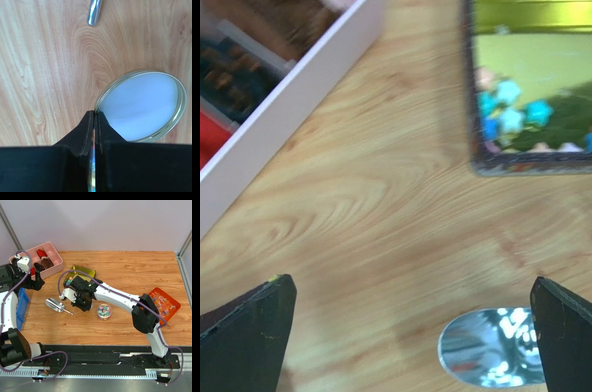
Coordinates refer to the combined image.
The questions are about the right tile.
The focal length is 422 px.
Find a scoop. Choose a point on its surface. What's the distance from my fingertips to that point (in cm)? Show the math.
Where the fingertips would meet: at (413, 291), depth ≈ 14.9 cm
Scoop: at (487, 347), depth ≈ 33.3 cm
Forward = object depth - fingertip depth = 33.3 - 14.9 = 18.4 cm
Right of the fingertips ≈ 5.8 cm
Down from the fingertips ≈ 6.8 cm
Distance = sqrt(forward^2 + right^2 + down^2) = sqrt(18.4^2 + 5.8^2 + 6.8^2) = 20.5 cm
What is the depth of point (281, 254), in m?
0.35
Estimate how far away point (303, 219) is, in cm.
35.5
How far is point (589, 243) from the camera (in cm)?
36.9
